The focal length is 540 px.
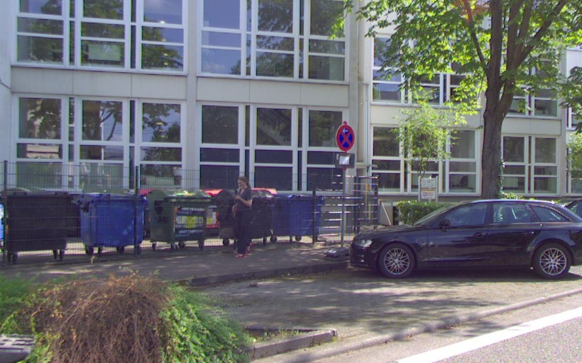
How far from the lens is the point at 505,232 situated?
9.80 metres

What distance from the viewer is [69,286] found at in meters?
8.60

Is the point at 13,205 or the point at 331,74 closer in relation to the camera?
the point at 13,205

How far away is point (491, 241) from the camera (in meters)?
9.83

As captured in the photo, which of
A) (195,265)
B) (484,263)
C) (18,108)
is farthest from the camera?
(18,108)

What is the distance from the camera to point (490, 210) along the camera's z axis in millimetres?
10194

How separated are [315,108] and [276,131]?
2.45 metres

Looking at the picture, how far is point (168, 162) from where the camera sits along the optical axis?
1748 centimetres

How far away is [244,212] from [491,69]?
266 inches

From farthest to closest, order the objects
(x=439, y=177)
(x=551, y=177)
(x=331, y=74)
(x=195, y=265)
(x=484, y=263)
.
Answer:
(x=551, y=177) > (x=439, y=177) > (x=331, y=74) > (x=195, y=265) > (x=484, y=263)

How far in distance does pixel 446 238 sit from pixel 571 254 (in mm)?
2204

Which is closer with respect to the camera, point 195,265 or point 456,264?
point 456,264

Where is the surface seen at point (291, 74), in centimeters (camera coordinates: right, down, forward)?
(0, -382, 2022)

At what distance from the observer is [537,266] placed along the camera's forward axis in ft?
32.2

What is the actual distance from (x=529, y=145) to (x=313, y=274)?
19520 mm

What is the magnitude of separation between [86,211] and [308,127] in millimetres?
12887

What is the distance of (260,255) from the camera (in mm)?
12237

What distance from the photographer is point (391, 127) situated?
83.2 ft

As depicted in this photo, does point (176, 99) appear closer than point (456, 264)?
No

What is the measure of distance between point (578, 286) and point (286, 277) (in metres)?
4.96

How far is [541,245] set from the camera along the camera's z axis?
32.2 feet

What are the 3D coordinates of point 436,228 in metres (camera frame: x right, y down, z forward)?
(2.68, 0.84, 9.96)

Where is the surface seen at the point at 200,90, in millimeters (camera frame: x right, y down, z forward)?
(-2919, -2824, 17624)
